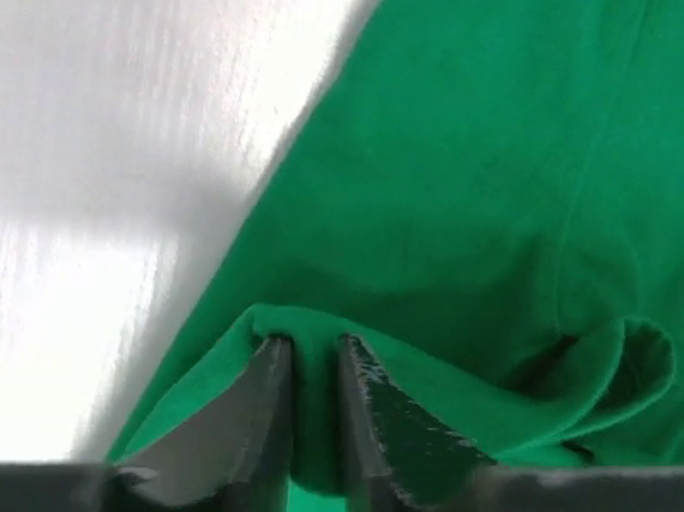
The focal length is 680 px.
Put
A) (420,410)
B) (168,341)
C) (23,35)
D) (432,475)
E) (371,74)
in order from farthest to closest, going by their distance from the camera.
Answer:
(168,341)
(371,74)
(23,35)
(420,410)
(432,475)

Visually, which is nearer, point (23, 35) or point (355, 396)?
point (355, 396)

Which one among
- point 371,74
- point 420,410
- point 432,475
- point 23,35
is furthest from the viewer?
point 371,74

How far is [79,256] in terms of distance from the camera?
0.551 ft

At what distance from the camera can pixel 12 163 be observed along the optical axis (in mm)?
154

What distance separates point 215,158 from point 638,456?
0.610 feet

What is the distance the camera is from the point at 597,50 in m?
0.174

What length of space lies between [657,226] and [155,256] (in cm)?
14.9

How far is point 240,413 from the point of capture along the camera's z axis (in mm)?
96

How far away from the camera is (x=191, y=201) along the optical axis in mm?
171

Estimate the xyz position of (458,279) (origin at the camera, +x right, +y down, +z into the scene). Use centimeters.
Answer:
(3.3, 0.7, 19.7)

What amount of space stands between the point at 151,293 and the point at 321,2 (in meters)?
0.086

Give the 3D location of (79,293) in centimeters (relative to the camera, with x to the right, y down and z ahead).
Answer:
(-6.9, 1.0, 17.2)

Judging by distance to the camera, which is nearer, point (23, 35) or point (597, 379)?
point (23, 35)

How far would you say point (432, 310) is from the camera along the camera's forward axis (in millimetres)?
198

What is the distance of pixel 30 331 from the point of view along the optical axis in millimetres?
172

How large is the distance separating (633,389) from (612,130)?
84 mm

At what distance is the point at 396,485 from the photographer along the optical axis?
0.221ft

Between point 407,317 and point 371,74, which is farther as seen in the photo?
point 407,317

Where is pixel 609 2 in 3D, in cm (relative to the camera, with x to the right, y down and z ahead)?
(6.6, -6.3, 17.0)

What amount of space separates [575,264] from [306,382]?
0.100 metres

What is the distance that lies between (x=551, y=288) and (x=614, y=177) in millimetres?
36

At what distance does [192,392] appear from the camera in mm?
175
